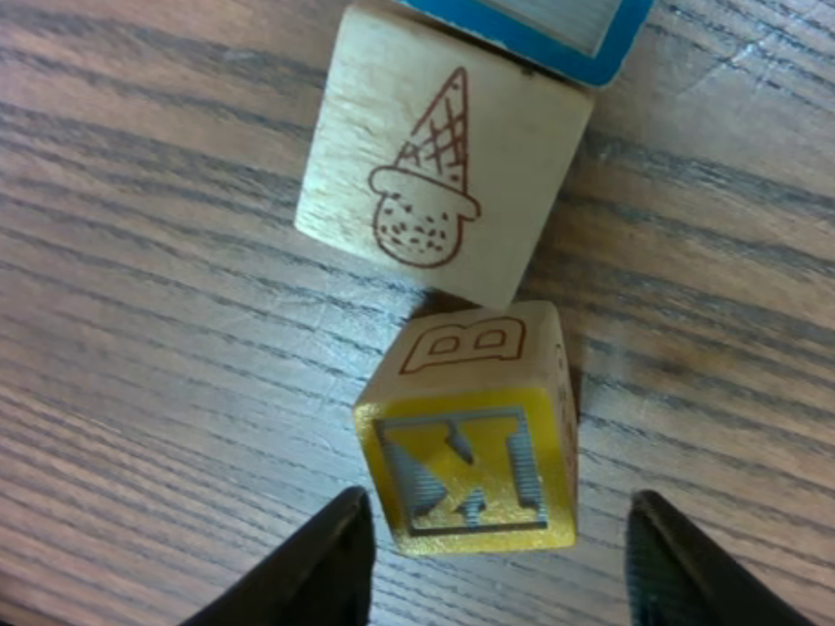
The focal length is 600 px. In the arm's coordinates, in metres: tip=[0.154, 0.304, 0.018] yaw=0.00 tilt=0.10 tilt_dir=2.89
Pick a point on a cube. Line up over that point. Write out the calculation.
Cube: pixel (467, 423)
Where the gripper would land: (495, 522)
Error right in the picture ~ -0.004 m
Error up in the picture ~ 0.020 m
Picture right, in the arm's axes = (cos(yaw), sin(yaw)) = (cos(0.00), sin(0.00)) = (1.000, 0.000)
Picture up, in the arm's axes = (-sin(yaw), cos(yaw)) = (0.000, 1.000)
Move = error right * picture right + error up * picture up = -0.004 * (1.000, 0.000) + 0.020 * (0.000, 1.000) = (-0.004, 0.020) m
Goal = tip + move = (0.154, 0.304) + (-0.004, 0.020) = (0.150, 0.324) m
Distance to move = sqrt((-0.004)**2 + 0.020**2) = 0.02040 m
Already lined up (within 0.02 m)? 0.02040 >= 0.02, so no
